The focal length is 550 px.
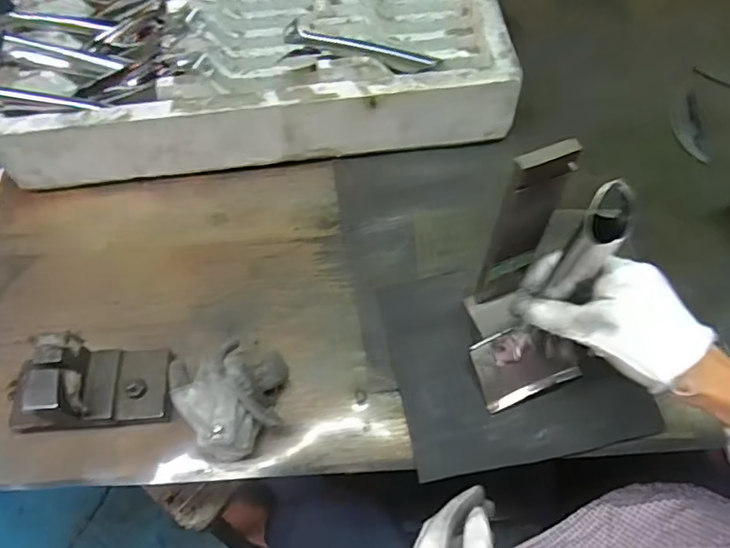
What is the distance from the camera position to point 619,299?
364 millimetres

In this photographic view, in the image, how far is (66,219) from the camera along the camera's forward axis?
61.1 cm

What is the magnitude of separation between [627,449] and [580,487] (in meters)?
0.31

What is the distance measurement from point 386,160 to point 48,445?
434mm

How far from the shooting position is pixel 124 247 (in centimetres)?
59.1

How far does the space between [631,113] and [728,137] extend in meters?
0.10

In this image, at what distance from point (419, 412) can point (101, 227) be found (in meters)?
0.40

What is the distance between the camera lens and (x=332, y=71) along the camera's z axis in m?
0.57

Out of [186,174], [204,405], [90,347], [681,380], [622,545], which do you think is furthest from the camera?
[186,174]

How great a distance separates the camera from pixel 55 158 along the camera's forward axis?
57.6 cm

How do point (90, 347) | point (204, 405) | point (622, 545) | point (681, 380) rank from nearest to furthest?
point (681, 380), point (204, 405), point (90, 347), point (622, 545)

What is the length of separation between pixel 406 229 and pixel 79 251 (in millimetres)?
349

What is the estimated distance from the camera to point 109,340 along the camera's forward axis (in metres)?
0.52

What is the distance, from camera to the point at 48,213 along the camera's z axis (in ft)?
2.02

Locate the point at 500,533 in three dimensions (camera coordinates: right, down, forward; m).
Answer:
(0.247, 0.475, 1.010)

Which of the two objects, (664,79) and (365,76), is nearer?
(365,76)

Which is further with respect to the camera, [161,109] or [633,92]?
[633,92]

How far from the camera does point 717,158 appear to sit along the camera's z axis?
24.03 inches

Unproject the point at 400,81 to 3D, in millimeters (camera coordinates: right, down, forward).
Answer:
(35, -193, 555)

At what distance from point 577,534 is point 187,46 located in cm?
65.9

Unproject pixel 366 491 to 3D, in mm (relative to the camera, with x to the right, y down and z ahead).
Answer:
(2, 243, 618)

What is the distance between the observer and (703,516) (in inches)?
19.86

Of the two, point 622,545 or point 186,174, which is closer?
point 622,545
